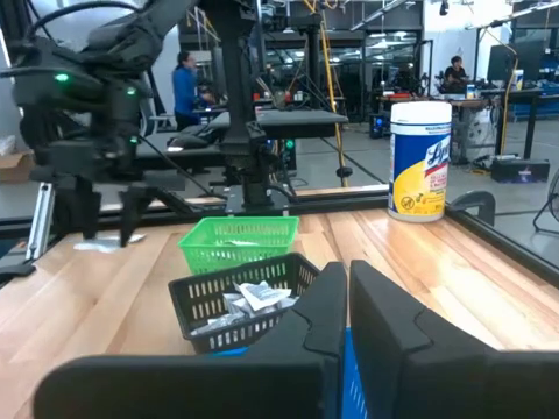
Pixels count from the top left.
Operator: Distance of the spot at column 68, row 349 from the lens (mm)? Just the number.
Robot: 408
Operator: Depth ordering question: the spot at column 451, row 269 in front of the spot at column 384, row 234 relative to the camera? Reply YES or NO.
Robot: YES
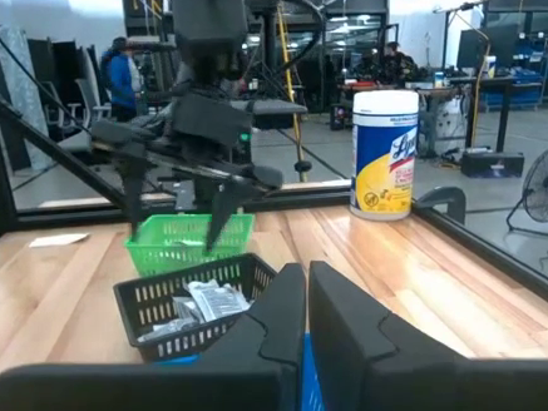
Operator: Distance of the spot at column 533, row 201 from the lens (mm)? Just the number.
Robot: 2297
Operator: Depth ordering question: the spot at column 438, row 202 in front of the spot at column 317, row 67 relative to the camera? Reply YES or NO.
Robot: YES
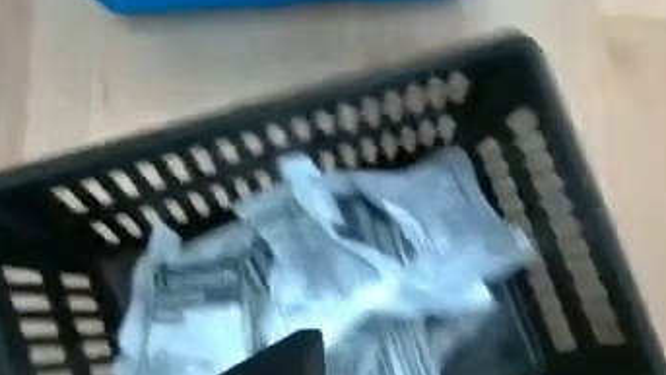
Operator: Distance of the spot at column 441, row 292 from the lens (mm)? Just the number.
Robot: 189
